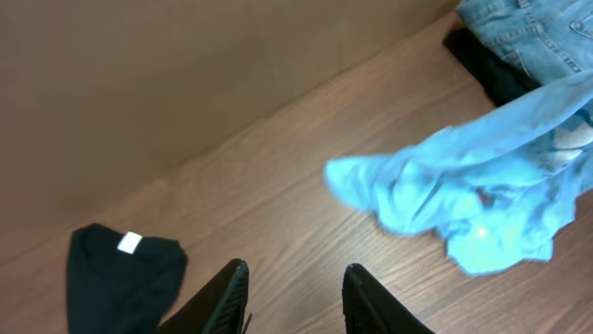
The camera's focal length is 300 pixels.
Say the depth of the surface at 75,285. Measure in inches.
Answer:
around 20.6 in
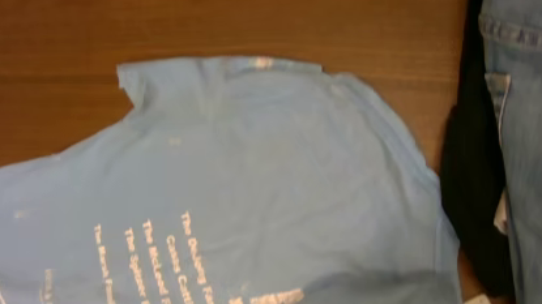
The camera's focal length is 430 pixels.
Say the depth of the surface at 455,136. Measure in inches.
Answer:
around 12.9 in
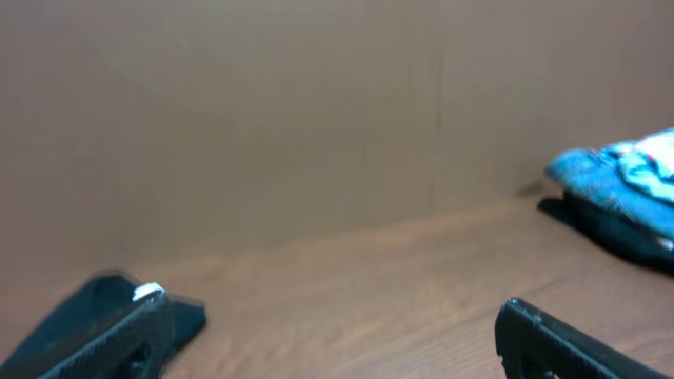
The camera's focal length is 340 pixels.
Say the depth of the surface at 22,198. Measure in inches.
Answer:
around 19.7 in
